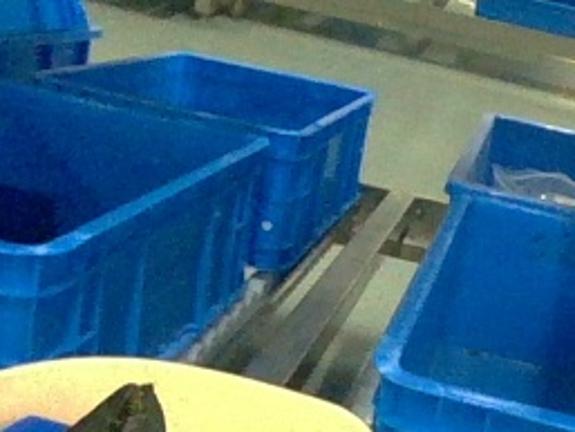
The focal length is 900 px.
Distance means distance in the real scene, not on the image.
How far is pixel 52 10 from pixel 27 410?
102.5cm

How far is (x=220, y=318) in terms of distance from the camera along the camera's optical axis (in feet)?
2.975

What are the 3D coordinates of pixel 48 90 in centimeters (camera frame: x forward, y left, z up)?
(99.1, 24.5, 13.0)

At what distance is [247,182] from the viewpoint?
35.27 inches

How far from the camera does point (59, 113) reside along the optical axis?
3.249ft

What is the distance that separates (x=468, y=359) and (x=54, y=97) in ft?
1.668

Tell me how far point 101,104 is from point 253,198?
0.184 m

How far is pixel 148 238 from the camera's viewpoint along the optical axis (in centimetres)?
69.8

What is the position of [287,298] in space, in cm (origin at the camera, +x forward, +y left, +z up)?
(108.9, -0.2, -10.0)

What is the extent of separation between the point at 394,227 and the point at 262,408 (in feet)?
2.848

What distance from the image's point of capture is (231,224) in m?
0.887

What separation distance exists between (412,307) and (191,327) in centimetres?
31.7

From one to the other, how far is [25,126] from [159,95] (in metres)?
0.342

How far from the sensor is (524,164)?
4.225 ft

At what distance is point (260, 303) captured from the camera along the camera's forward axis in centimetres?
97.3

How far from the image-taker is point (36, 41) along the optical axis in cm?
126.8

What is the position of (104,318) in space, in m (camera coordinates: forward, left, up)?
(0.657, 0.126, -0.073)

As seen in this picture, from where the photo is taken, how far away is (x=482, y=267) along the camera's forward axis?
2.915 ft
